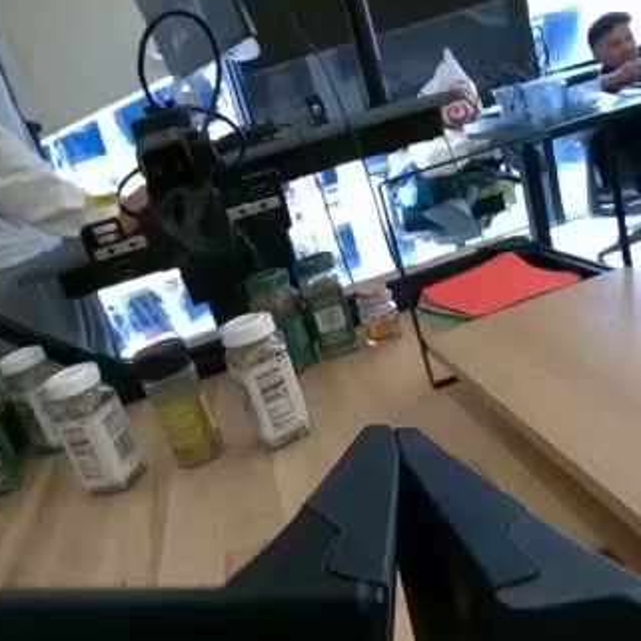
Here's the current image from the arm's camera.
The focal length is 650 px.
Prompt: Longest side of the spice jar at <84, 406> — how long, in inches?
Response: 4.4in

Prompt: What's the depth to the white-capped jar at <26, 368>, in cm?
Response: 64.9cm

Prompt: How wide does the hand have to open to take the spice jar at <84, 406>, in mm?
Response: 54mm

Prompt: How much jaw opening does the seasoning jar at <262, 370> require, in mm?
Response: 44mm

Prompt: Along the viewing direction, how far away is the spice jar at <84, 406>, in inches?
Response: 20.5in

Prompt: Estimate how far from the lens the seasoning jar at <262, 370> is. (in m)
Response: 0.517m

